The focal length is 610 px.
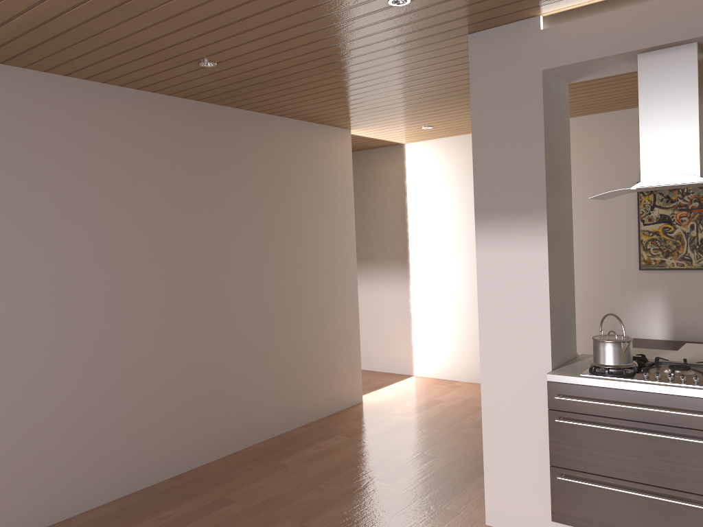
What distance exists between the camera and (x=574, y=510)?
300 centimetres

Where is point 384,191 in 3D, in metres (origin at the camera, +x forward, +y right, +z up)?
(7.23, 0.40, 0.86)

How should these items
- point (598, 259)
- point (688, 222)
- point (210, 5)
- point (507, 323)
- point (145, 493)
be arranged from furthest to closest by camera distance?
1. point (598, 259)
2. point (688, 222)
3. point (145, 493)
4. point (507, 323)
5. point (210, 5)

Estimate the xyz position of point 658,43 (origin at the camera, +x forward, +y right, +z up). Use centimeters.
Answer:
(273, 138, 99)

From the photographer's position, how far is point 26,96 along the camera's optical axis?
3547 mm

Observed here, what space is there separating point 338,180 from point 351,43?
2497 millimetres

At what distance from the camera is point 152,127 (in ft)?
13.8

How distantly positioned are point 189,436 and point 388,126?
3.34 m

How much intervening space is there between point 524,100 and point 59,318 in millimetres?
2955

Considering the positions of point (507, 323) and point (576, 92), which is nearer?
point (507, 323)

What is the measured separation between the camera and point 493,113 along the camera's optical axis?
323cm

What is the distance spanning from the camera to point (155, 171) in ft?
13.9

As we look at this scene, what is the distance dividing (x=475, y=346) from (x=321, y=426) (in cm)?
213

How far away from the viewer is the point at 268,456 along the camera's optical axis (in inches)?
183

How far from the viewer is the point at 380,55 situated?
11.8ft

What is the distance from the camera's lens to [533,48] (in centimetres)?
308

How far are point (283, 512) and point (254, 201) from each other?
241cm

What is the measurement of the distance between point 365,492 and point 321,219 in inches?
101

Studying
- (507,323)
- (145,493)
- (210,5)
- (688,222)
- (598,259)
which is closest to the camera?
(210,5)

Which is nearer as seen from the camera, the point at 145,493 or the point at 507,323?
the point at 507,323

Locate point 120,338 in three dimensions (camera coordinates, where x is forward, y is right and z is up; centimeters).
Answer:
(400, -152, -49)

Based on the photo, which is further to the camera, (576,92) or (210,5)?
(576,92)

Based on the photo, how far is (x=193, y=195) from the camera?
14.7ft
